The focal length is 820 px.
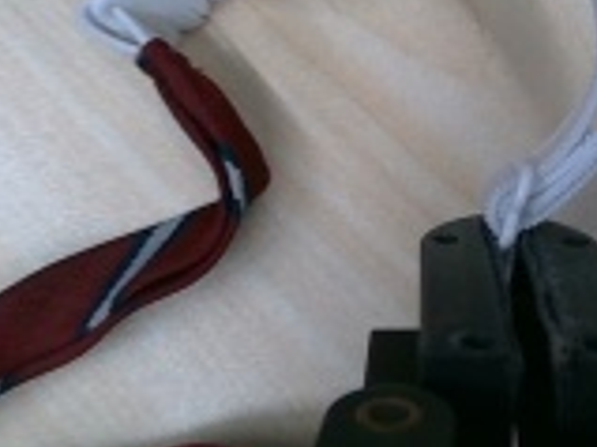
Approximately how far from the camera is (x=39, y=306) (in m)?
0.132

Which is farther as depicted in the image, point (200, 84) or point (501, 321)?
point (200, 84)

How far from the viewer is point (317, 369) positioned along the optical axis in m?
0.133

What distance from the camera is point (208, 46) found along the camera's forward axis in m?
0.133

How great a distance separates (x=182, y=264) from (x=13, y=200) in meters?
0.032

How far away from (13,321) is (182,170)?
34 millimetres

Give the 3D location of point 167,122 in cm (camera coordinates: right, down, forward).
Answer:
(-2.0, -1.6, 13.5)

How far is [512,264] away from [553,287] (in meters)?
0.019

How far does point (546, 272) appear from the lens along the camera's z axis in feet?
0.286

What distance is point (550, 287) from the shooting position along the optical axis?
0.084 meters

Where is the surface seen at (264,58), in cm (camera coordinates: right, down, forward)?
(-0.5, -2.6, 13.1)

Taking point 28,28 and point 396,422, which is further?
point 28,28

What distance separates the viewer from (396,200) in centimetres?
12.9

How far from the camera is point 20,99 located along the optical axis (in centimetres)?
13.9

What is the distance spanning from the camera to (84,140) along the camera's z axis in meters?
0.137

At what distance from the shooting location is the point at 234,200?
0.127 metres

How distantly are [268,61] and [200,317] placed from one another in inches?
1.67

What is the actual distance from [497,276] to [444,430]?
27 millimetres

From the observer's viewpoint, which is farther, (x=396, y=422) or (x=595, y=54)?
(x=595, y=54)

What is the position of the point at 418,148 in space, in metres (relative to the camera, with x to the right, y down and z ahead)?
(0.019, -0.012, 0.127)

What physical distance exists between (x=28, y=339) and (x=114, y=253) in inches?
0.74
